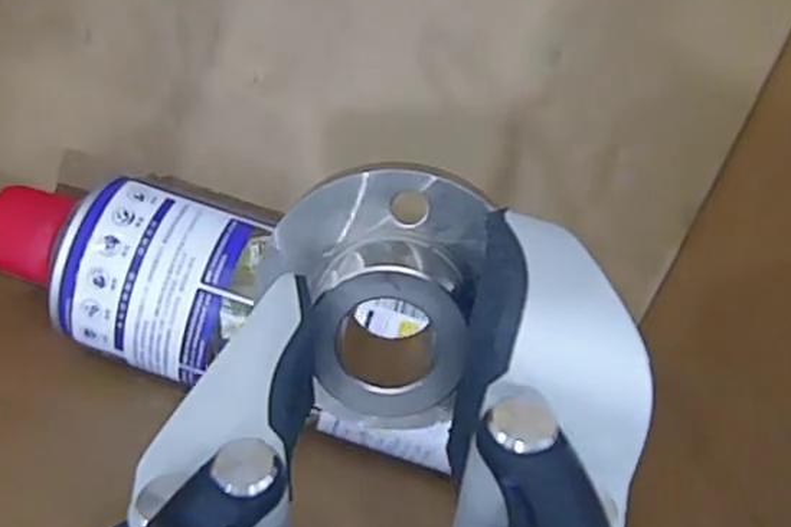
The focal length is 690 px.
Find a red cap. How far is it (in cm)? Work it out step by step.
Pixel: (25, 218)
Opposite edges: (8, 272), (38, 189)
Apparent size = sqrt((38 - 8)**2 + (272 - 189)**2) = 88 px
Actual size ~ 3.0 cm
Depth = focal length * actual size / apparent size = 690 * 3.0 / 88 = 23.5 cm
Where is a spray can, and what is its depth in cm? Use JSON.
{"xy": [146, 271], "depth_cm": 21.6}
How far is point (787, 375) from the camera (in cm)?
17.3
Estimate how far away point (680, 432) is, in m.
0.213
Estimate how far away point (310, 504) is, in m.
0.217
